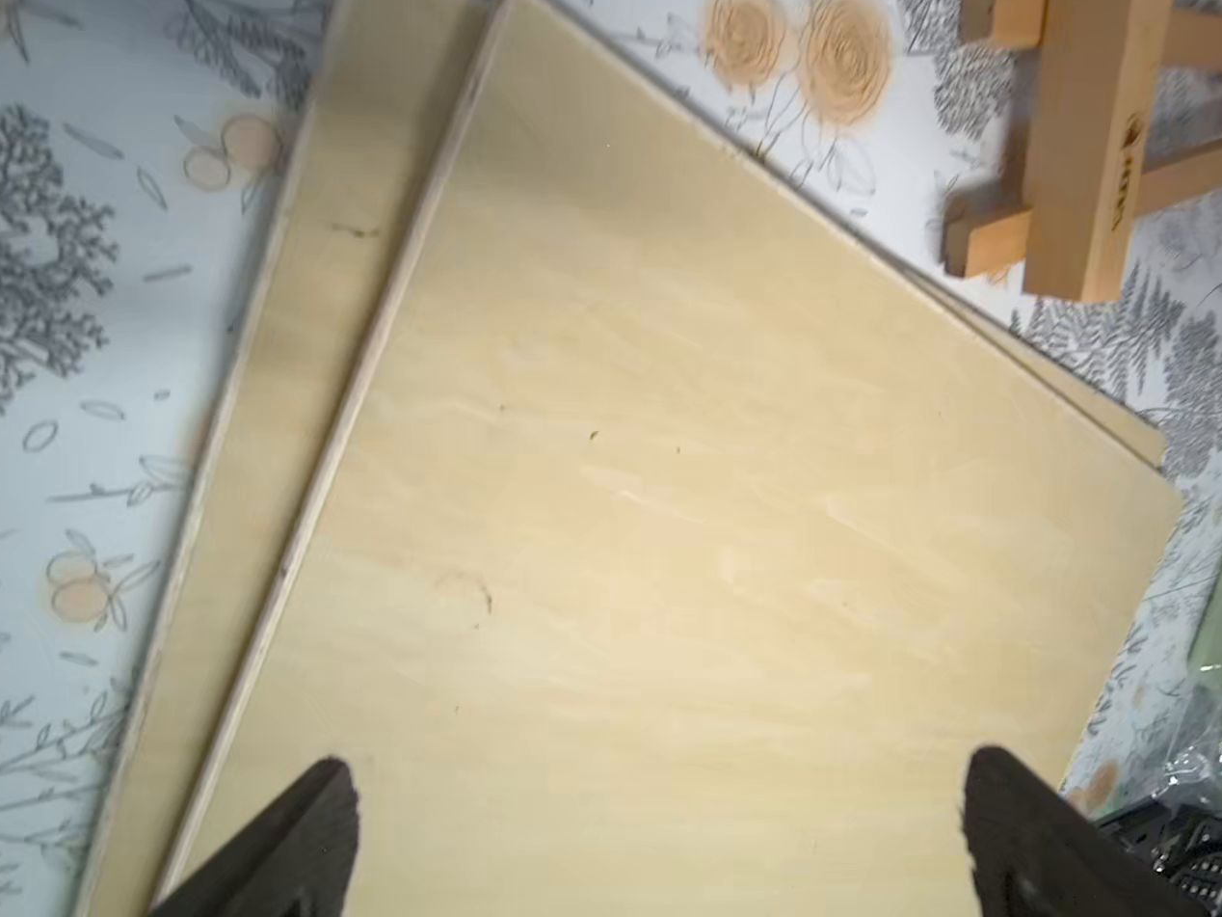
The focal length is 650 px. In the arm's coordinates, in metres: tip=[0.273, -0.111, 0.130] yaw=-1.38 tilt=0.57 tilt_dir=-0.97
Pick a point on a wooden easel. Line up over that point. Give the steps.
Wooden easel: at (1106, 27)
Spot straight below the gripper: (459, 515)
Error right in the picture ≈ 0.222 m
Error up in the picture ≈ 0.136 m
Picture right, in the arm's axes = (cos(yaw), sin(yaw)) = (cos(-1.38), sin(-1.38)) = (0.190, -0.982)
Picture up, in the arm's axes = (-sin(yaw), cos(yaw)) = (0.982, 0.190)
Move = error right × picture right + error up × picture up = 0.222 × (0.190, -0.982) + 0.136 × (0.982, 0.190) = (0.176, -0.192) m
New position = tip + move = (0.273, -0.111) + (0.176, -0.192) = (0.449, -0.303) m
Distance to move = √(0.176² + (-0.192)²) = 0.260 m
Lined up before moving (within 0.02 m)? 0.260 ≥ 0.02, so no
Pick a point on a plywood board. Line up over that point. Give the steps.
Plywood board: at (721, 550)
Spot straight below the gripper: (459, 515)
Error right in the picture ≈ 0.091 m
Error up in the picture ≈ -0.031 m
Picture right, in the arm's axes = (cos(yaw), sin(yaw)) = (cos(-1.38), sin(-1.38)) = (0.190, -0.982)
Picture up, in the arm's axes = (-sin(yaw), cos(yaw)) = (0.982, 0.190)
Move = error right × picture right + error up × picture up = 0.091 × (0.190, -0.982) + (-0.031) × (0.982, 0.190) = (-0.013, -0.095) m
New position = tip + move = (0.273, -0.111) + (-0.013, -0.095) = (0.260, -0.206) m
Distance to move = √((-0.013)² + (-0.095)²) = 0.096 m
Lined up before moving (within 0.02 m)? 0.096 ≥ 0.02, so no
